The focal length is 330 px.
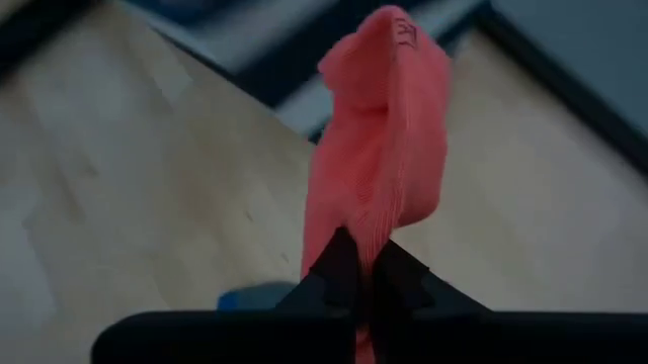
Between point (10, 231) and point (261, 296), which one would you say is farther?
point (10, 231)

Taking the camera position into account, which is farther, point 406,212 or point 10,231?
point 10,231

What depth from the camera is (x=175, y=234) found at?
0.388 meters

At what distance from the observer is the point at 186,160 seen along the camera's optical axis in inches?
15.90

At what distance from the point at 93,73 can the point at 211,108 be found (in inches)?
7.94

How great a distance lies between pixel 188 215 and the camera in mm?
389

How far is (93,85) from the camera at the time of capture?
1.497 ft

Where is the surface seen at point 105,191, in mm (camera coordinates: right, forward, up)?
(-284, 418, -11)

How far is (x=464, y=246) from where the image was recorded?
0.326 m

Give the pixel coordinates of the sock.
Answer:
[384, 132]

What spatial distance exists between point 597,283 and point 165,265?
446mm

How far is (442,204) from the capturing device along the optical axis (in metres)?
0.337

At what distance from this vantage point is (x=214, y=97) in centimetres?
41.4

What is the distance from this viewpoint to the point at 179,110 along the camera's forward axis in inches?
16.54

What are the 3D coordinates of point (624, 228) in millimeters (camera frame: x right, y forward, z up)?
(278, 304, -42)

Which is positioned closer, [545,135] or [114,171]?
[545,135]

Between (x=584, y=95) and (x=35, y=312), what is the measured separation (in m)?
0.675

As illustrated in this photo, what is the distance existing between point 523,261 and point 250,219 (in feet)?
0.934
